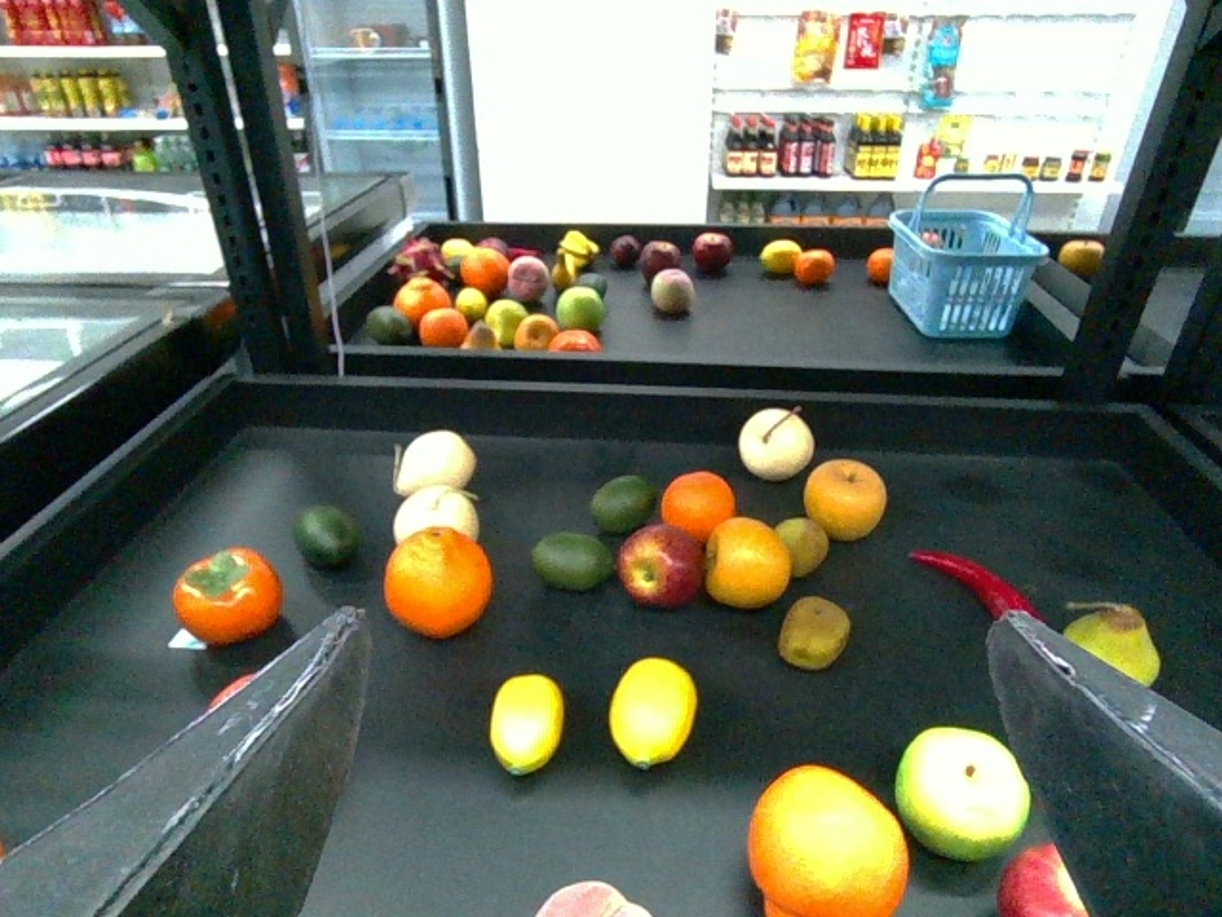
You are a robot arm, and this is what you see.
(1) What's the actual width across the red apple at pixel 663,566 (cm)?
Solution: 8.1 cm
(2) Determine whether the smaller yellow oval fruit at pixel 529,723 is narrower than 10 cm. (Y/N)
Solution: Y
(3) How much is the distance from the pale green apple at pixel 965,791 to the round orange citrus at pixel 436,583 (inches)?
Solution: 17.1 in
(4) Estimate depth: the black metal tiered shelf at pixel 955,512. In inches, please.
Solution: 35.0 in
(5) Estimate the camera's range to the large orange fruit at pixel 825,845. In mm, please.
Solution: 450 mm
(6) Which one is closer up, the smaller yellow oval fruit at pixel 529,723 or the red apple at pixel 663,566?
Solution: the smaller yellow oval fruit
